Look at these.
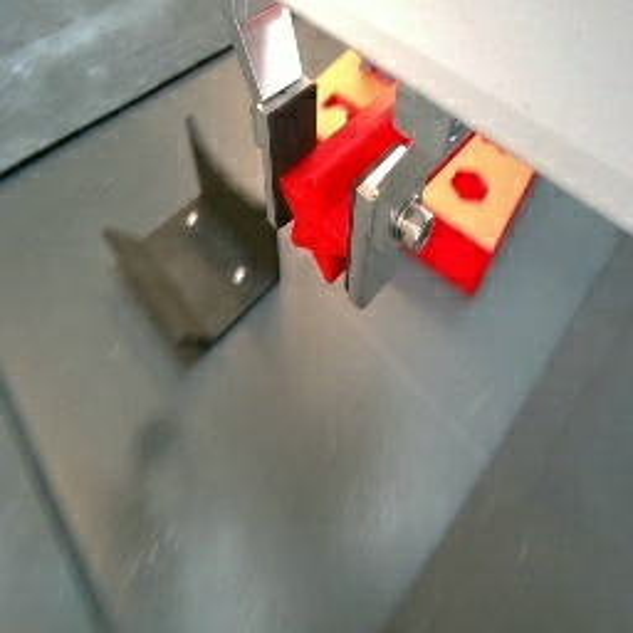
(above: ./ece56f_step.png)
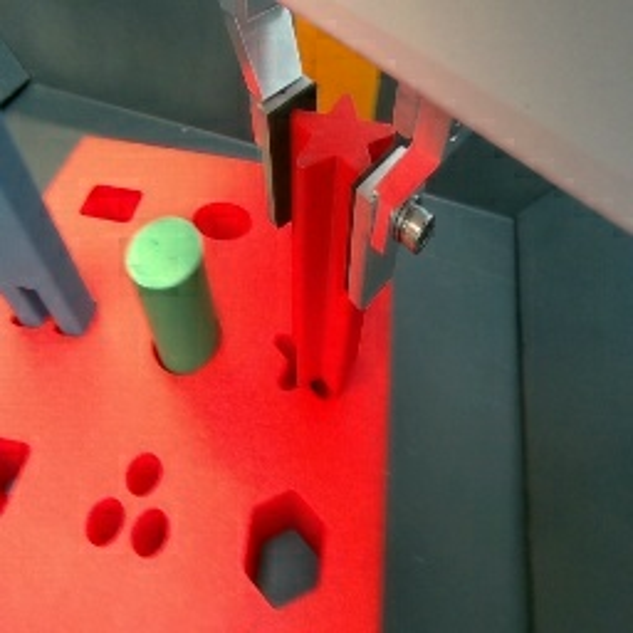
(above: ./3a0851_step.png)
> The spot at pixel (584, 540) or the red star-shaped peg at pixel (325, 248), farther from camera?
the spot at pixel (584, 540)
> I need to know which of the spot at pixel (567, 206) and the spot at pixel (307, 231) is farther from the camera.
the spot at pixel (567, 206)
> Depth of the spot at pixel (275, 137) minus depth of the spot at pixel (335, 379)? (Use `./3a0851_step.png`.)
-2 inches
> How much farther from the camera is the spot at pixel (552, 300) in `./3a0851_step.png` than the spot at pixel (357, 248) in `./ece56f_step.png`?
6 inches
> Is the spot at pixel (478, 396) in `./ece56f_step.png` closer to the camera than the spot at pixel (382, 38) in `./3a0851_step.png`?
no
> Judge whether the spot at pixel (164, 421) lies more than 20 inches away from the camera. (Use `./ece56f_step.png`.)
no
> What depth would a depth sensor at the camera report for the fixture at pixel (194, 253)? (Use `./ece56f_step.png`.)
15 inches
